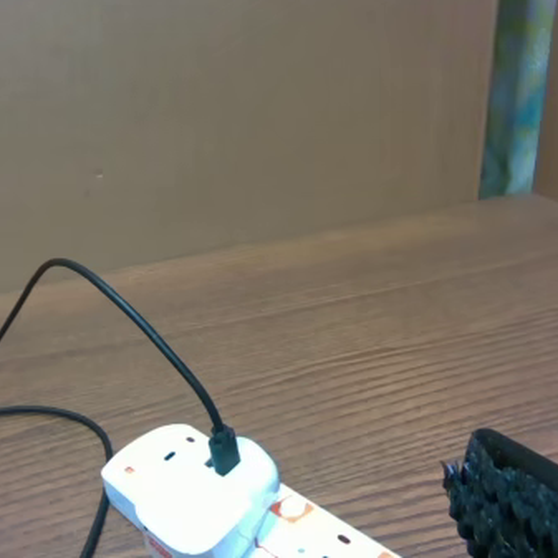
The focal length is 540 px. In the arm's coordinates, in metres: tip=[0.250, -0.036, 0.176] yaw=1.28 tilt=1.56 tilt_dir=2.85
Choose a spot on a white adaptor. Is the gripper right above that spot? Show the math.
White adaptor: pixel (196, 509)
Where the gripper would land: below the image
Gap right in the image ≈ -0.021 m
Gap up in the image ≈ 0.104 m
Image right, in the arm's axes = (cos(yaw), sin(yaw)) = (cos(1.28), sin(1.28)) = (0.287, 0.958)
Image up, in the arm's axes = (-sin(yaw), cos(yaw)) = (-0.958, 0.287)
Move = gap right · image right + gap up · image up = -0.021 · (0.287, 0.958) + 0.104 · (-0.958, 0.287) = (-0.106, 0.010) m
New position = tip + move = (0.250, -0.036) + (-0.106, 0.010) = (0.144, -0.026) m
Length of the move = √((-0.106)² + 0.010²) = 0.106 m
Lined up (within 0.02 m)? 0.106 ≥ 0.02, so no
